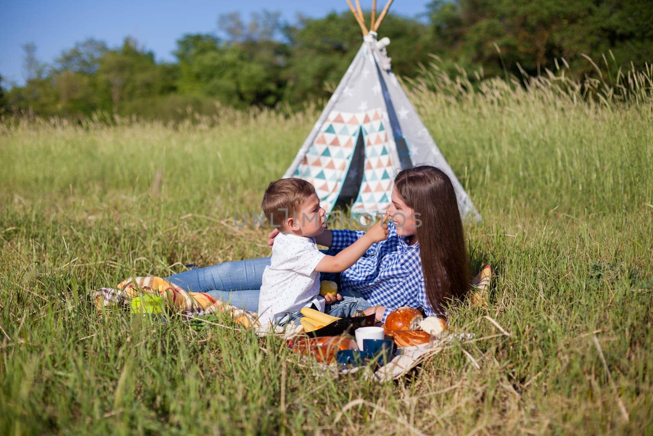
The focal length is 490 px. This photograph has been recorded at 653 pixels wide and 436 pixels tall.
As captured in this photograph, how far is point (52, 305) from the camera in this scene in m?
2.38

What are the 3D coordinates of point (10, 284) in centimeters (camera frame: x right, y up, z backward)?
(-161, -34, -249)

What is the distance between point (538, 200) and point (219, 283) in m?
2.64

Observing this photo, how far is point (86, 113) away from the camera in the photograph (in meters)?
22.2

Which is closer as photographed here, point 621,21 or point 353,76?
point 353,76

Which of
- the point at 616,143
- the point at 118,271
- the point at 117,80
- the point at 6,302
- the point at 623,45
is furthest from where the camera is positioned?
the point at 117,80

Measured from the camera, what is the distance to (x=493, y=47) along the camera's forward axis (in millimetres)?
15281

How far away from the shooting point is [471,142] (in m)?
5.00

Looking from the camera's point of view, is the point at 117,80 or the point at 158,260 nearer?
the point at 158,260

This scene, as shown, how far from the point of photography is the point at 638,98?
162 inches

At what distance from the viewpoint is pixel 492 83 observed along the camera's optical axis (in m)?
5.37

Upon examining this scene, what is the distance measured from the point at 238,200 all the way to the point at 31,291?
2722mm

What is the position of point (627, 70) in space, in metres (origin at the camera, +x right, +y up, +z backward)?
(2.74, 1.35, -4.43)

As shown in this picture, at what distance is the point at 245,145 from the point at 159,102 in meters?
22.2

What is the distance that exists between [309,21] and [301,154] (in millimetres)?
31131

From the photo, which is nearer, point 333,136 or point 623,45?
point 333,136

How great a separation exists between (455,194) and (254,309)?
1.31 metres

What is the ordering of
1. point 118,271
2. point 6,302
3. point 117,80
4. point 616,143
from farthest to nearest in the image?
point 117,80 > point 616,143 > point 118,271 > point 6,302

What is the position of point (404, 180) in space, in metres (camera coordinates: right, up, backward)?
(0.39, 0.19, -2.45)

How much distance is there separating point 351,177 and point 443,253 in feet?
7.14

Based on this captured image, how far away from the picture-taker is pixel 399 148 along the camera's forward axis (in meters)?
4.16

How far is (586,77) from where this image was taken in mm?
4613

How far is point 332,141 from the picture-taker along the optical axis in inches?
169
